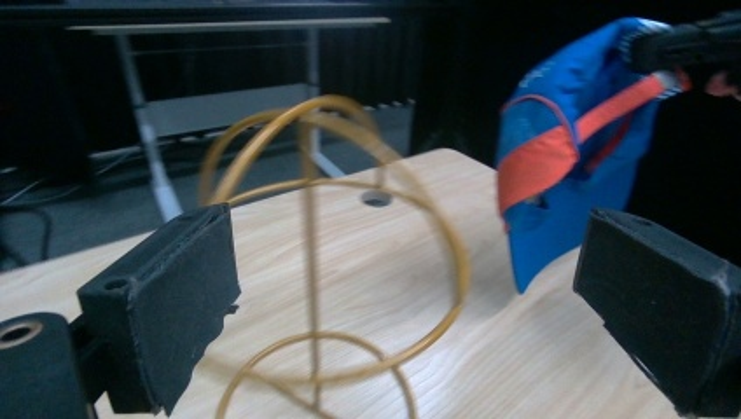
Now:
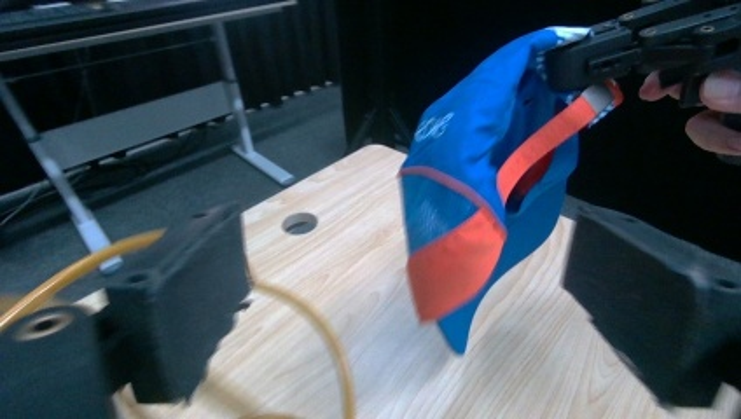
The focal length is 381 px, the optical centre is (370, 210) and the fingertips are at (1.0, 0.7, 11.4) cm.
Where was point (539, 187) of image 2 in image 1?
[610, 160]
